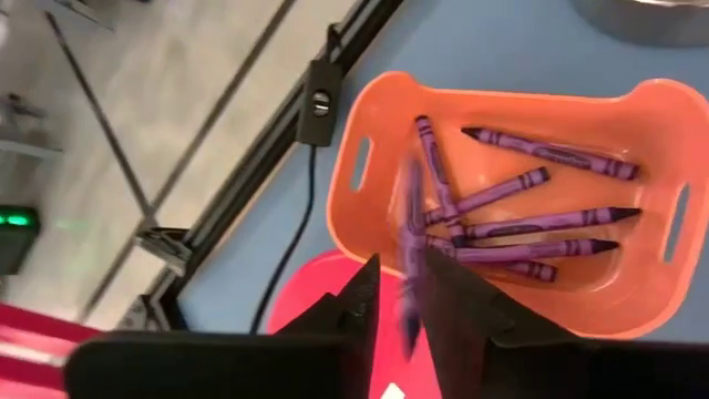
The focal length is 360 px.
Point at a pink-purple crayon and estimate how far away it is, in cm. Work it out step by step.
Position in the image: (451, 215)
Edge pixels: (421, 115), (461, 247)
Size in pixels = sqrt((461 - 421)**2 + (247 - 115)**2) = 138 px
Actual size ~ 8.4 cm
Distance from the camera = focal length * actual size / size in pixels = 360 * 8.4 / 138 = 21.9 cm
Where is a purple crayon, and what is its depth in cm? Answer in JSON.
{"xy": [618, 170], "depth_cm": 17.6}
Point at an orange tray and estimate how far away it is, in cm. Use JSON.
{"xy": [616, 294], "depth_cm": 16.5}
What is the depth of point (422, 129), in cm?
22.4
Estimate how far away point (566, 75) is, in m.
0.204
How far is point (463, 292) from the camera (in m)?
0.075
